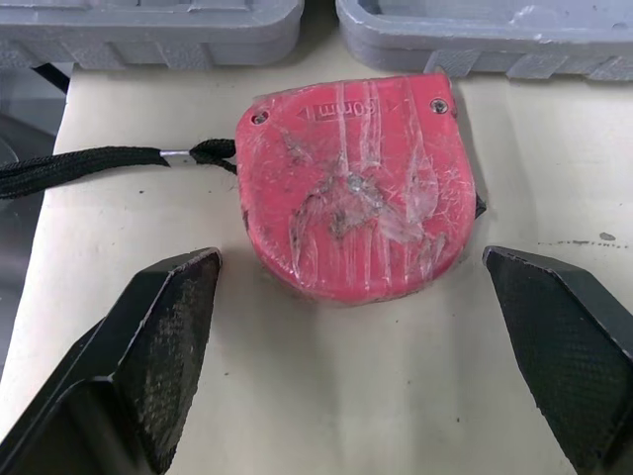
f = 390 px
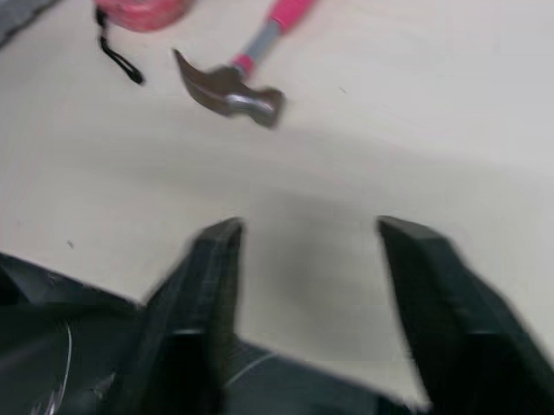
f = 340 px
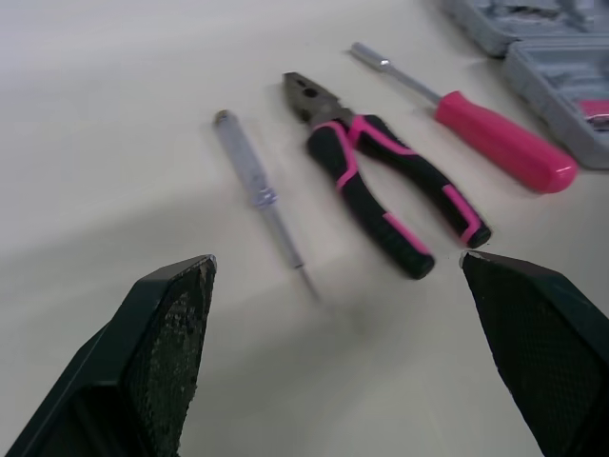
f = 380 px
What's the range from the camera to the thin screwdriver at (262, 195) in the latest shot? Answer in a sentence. Measured from the camera, the thin screwdriver at (262, 195) in the latest shot is 17.9 centimeters away.
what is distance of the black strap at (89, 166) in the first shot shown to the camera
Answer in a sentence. From the lens, the black strap at (89, 166) in the first shot shown is about 10.5 centimeters away.
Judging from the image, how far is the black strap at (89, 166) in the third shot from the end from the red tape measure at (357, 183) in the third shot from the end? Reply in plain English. Straight-line distance, the black strap at (89, 166) in the third shot from the end to the red tape measure at (357, 183) in the third shot from the end: 7.4 centimeters.
